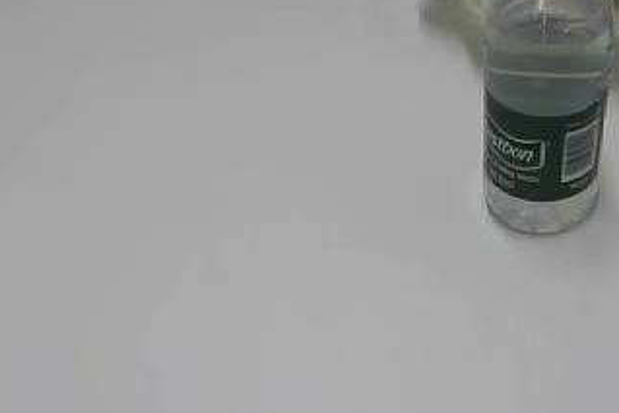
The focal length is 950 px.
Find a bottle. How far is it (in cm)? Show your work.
Position in the image: (552, 10)
Edges: (486, 43), (612, 51)
Apparent size = √((612 − 486)² + (51 − 43)²) = 126 px
Real size ≈ 5.5 cm
Distance from the camera = focal length × real size ÷ apparent size = 950 × 5.5 ÷ 126 = 41.5 cm
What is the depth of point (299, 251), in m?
0.478
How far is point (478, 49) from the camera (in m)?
0.589
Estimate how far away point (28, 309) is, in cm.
45.6
